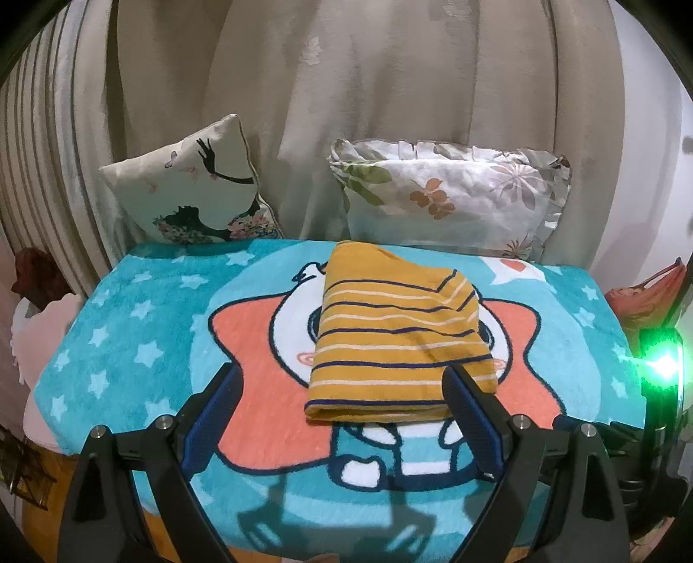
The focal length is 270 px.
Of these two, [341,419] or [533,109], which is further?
[533,109]

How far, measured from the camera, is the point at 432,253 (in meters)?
0.506

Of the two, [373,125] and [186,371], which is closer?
[186,371]

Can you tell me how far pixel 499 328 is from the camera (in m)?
0.363

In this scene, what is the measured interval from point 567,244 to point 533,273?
15.2 cm

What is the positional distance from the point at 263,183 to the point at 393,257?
309 millimetres

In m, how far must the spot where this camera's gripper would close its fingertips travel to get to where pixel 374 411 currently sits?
0.154

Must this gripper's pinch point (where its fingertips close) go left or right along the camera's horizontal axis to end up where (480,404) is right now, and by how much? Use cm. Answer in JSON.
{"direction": "right", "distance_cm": 5.0}

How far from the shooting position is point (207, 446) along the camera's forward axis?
0.245 ft

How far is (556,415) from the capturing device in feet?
0.794

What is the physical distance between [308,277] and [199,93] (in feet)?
1.439

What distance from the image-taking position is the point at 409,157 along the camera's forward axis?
16.66 inches

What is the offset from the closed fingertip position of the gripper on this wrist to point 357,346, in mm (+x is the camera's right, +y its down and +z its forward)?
(15, 26, 150)

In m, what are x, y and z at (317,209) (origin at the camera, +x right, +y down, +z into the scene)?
(-0.057, -0.171, 0.547)

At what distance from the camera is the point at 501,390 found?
286 mm

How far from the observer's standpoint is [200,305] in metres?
0.401

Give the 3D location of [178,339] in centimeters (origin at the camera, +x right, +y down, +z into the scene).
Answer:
(-25.2, 7.6, 34.6)

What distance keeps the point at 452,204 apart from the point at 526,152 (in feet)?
0.663

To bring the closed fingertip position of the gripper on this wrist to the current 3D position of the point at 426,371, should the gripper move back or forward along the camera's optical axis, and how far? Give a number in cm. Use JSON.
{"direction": "forward", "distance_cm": 12.9}

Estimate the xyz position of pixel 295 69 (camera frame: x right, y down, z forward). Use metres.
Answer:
(-0.088, -0.398, 0.351)

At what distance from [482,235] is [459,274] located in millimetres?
149

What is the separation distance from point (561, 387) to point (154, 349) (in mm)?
613

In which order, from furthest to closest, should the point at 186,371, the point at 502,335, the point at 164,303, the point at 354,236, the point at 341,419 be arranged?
the point at 354,236 → the point at 164,303 → the point at 502,335 → the point at 186,371 → the point at 341,419

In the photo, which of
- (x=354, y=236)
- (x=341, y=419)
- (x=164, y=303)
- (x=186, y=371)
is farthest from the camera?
(x=354, y=236)

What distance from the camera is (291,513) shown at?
0.610ft

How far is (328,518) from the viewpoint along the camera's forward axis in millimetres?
184

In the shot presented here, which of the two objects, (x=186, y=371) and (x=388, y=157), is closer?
(x=186, y=371)
